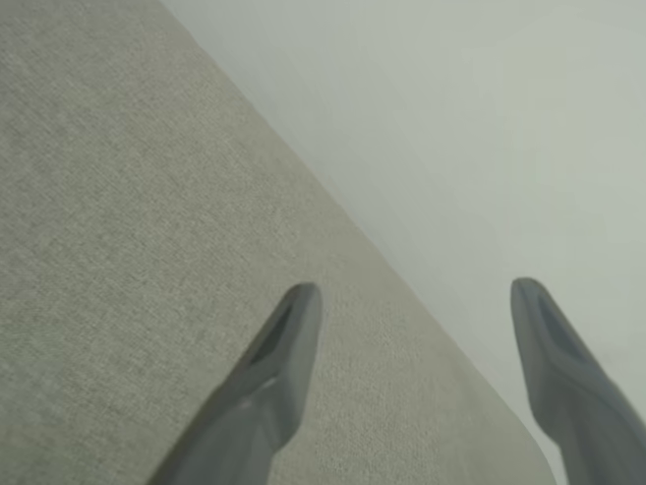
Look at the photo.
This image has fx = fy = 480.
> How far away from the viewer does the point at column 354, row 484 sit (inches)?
10.9
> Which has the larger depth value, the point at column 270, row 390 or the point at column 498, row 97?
point at column 498, row 97
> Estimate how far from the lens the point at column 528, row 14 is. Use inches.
20.4
